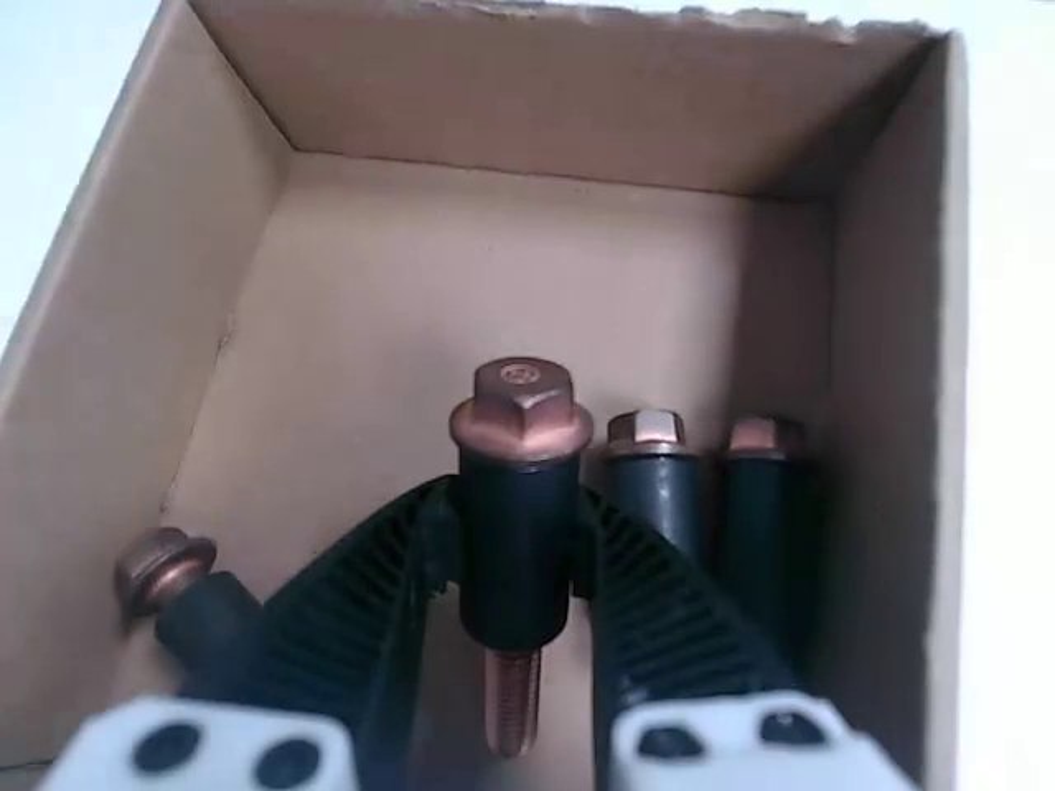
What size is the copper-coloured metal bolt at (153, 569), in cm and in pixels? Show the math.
Physical size ≈ 2.2 cm
Edges: (118, 597), (195, 538)
Apparent size = √((195 - 118)² + (597 - 538)²) = 97 px
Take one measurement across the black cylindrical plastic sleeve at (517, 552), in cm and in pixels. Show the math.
Physical size ≈ 1.8 cm
Edges: (462, 550), (571, 555)
Apparent size = √((571 - 462)² + (555 - 550)²) = 109 px
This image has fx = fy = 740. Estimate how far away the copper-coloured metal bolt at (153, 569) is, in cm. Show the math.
Depth = focal length · physical size / apparent size = 740 · 2.2 / 97 = 16.8 cm
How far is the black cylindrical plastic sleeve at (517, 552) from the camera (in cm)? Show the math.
Depth = focal length · physical size / apparent size = 740 · 1.8 / 109 = 12.2 cm
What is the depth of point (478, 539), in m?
0.123
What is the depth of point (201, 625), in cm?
15.3
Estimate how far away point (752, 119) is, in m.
0.169
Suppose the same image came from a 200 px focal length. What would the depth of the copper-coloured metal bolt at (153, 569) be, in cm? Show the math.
Depth = focal length · physical size / apparent size = 200 · 2.2 / 97 = 4.5 cm
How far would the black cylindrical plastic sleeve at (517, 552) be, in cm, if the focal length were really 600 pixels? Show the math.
Depth = focal length · physical size / apparent size = 600 · 1.8 / 109 = 9.9 cm
